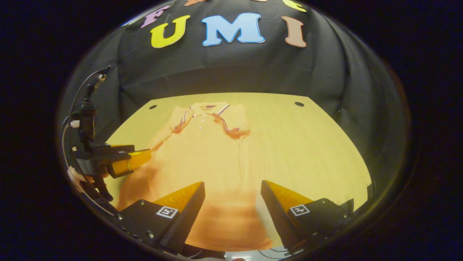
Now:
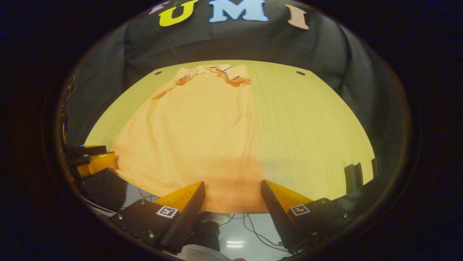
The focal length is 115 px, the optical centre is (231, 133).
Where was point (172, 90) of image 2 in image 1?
[169, 140]
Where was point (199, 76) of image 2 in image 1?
[195, 121]
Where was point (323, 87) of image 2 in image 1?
[323, 119]
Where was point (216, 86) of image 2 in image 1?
[215, 137]
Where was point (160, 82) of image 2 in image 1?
[156, 120]
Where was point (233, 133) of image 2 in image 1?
[236, 200]
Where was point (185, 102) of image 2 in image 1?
[184, 160]
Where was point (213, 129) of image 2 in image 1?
[217, 196]
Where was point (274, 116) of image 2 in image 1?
[275, 175]
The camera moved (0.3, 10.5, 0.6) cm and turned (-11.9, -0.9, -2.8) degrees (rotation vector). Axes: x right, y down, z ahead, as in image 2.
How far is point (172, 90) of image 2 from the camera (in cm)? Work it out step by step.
Match in image 1: (169, 140)
Lens distortion: too large to triangulate
Estimated depth ≈ 31.6 cm
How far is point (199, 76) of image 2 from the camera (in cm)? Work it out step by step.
Match in image 1: (195, 121)
Lens distortion: too large to triangulate
Estimated depth ≈ 37.9 cm
